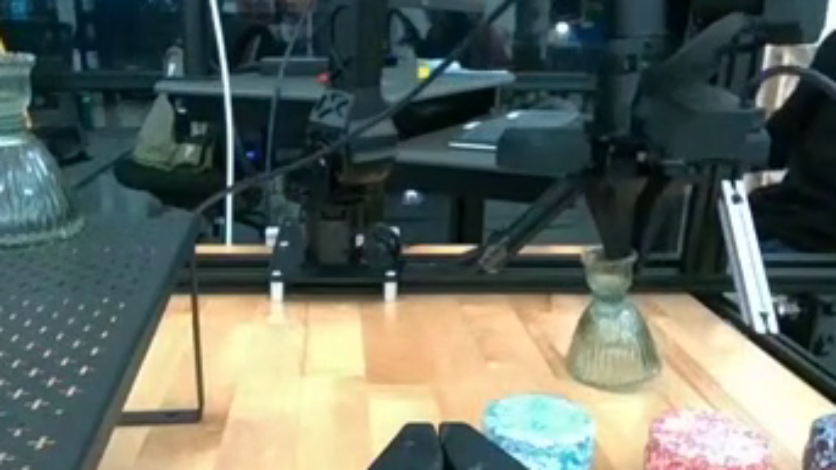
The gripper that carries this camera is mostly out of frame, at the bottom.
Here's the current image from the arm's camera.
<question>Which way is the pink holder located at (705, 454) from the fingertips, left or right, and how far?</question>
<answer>Right 17.1 centimeters</answer>
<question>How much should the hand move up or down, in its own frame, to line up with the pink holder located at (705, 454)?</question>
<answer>Down 15.2 centimeters</answer>
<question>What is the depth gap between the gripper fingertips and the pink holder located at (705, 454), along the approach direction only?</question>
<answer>About 26.8 centimeters</answer>
